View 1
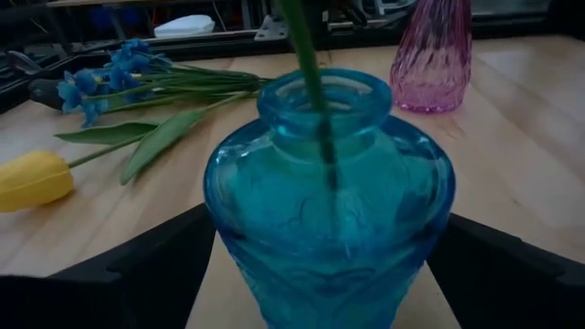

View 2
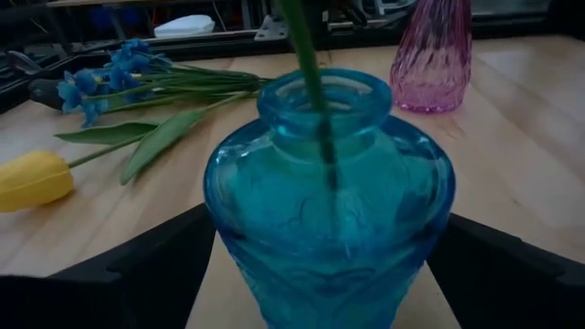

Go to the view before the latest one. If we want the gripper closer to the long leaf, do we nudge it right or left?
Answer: left
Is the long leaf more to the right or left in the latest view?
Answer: left
